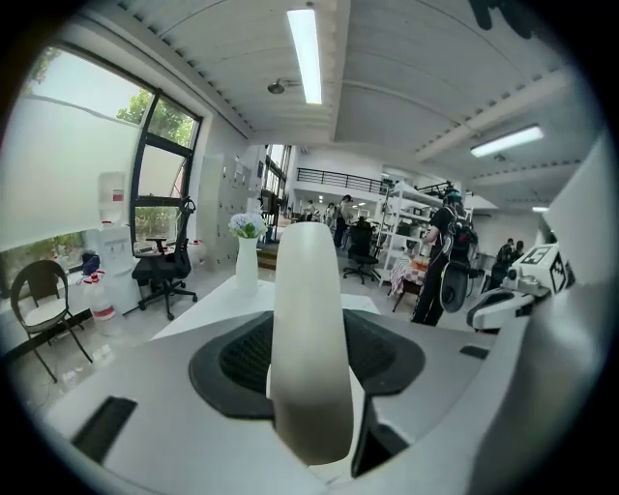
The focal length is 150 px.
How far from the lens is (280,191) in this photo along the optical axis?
17.079 ft

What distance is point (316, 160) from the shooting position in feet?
15.043

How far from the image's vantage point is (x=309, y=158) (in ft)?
15.085

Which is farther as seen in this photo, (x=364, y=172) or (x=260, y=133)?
(x=364, y=172)

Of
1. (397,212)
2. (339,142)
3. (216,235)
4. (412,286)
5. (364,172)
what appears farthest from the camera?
(364,172)

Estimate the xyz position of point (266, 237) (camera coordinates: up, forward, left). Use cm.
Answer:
(18.5, 404.9, 117.9)

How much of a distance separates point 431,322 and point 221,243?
10.099 feet

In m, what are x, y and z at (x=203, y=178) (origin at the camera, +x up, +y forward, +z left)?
(1.026, 1.883, 1.631)

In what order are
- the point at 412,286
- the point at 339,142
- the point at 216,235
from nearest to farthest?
the point at 412,286 < the point at 216,235 < the point at 339,142

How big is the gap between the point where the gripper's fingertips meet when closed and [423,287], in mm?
1792

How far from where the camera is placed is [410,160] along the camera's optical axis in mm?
2640

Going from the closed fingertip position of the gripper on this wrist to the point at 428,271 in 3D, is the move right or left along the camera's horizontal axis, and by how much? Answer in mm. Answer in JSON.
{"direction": "right", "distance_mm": 1261}

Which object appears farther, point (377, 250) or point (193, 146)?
point (377, 250)

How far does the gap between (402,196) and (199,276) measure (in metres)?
3.926

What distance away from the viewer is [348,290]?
231.2 centimetres

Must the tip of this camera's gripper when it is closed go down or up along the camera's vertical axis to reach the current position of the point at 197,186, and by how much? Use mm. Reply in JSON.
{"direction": "up", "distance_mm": 970}

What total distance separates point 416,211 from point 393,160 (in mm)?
1241

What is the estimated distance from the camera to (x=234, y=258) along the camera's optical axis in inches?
103.02

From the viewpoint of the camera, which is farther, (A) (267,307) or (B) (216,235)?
(B) (216,235)

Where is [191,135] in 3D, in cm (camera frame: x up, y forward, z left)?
(179.6, 168.6, 193.8)

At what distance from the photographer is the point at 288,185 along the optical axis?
497.8 centimetres

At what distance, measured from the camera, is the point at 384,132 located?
215.5 cm

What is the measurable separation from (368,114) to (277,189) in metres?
4.073

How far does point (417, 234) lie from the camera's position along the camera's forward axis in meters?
2.552

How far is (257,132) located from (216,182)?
76.29 inches

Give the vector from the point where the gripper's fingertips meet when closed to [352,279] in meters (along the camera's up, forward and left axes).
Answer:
(-0.665, 2.673, -0.877)

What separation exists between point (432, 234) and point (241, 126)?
3731mm
